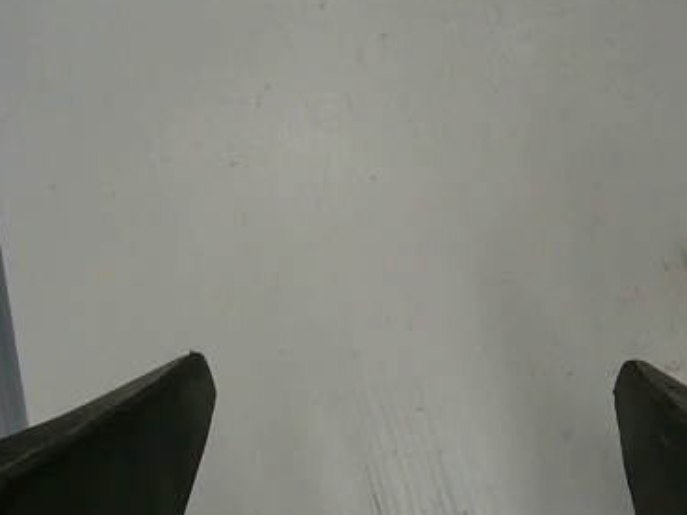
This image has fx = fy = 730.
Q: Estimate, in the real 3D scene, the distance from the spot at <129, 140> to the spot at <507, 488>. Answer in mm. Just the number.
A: 253
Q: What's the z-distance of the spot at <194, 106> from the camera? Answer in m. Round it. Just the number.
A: 0.38
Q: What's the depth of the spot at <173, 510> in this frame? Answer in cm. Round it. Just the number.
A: 13
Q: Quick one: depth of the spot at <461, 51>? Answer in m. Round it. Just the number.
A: 0.33
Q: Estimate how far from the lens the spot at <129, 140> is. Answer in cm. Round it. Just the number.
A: 39
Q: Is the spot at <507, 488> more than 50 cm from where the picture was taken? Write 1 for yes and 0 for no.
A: 0
